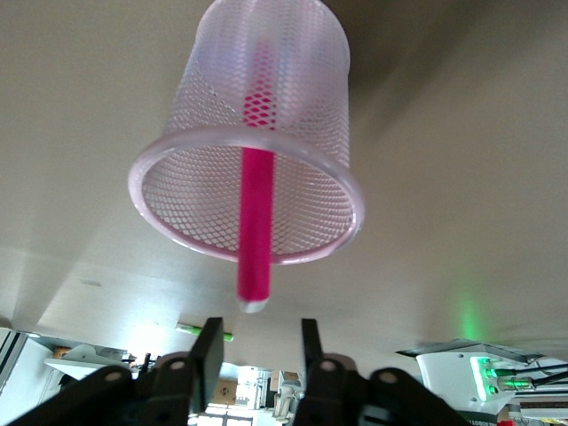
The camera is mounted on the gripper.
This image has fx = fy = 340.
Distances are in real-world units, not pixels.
| Distance (pixel column 443, row 375, pixel column 304, row 165) | 0.742 m |
| distance camera to pixel column 499, row 26 | 0.160 m |
| viewer distance to pixel column 169, row 70 | 0.197 m |
| 3D distance between pixel column 499, row 26 and pixel column 524, row 13 | 0.010 m |
| Euclidean distance pixel column 169, row 70 to pixel column 500, row 343 | 0.729 m |
| distance from camera to pixel column 443, row 375 | 0.719 m |
| depth to pixel column 500, row 343 | 0.645 m |
| pixel column 524, row 13 z-depth | 0.155 m |
